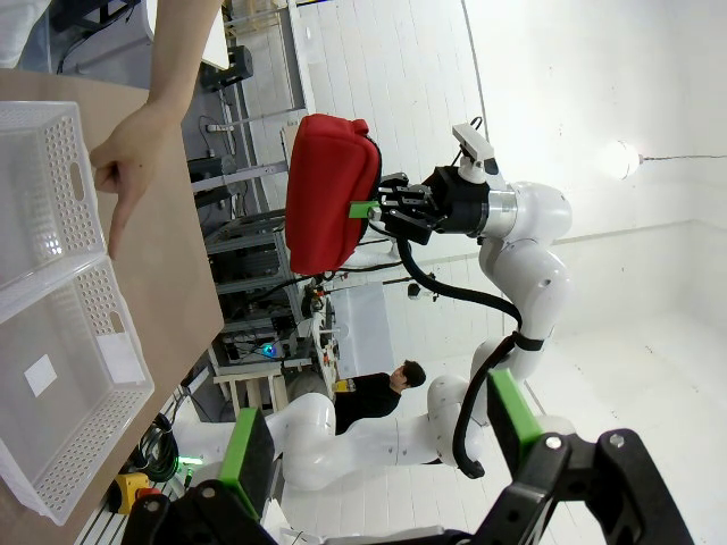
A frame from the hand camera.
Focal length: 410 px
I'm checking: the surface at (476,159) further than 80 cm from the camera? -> No.
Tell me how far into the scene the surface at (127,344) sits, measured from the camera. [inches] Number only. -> 20.5
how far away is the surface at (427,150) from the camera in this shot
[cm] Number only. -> 399.1
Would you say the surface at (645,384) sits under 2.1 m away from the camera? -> No.
